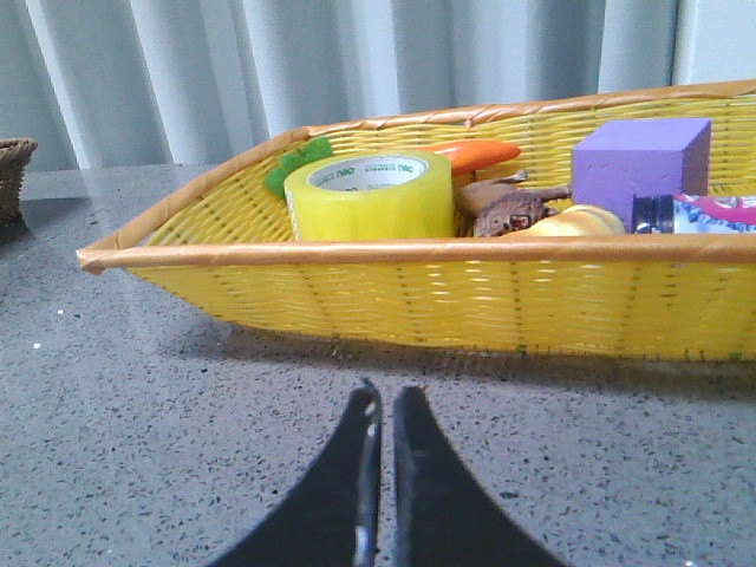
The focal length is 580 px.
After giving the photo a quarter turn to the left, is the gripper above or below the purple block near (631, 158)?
below

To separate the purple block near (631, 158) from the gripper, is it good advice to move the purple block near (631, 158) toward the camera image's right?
yes

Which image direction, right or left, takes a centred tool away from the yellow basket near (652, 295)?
left

